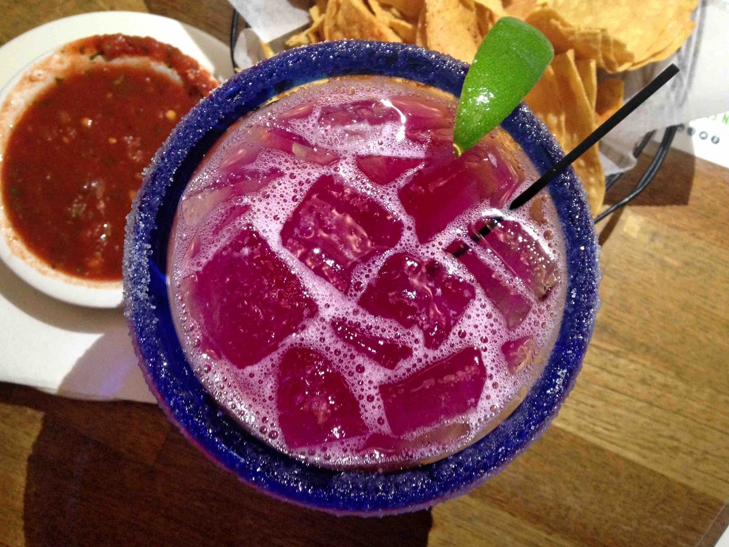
Would you say the tortilla chip at (569,120) sits under 20 in away from the camera? Write 1 for yes and 0 for no.

1

Estimate how far from the lens the chip basket at (608,181) is. I need it in inches.

12.0 in.

Find the distance between the spot at pixel (650,202) and the camera. I need it in inches.

12.5 in.

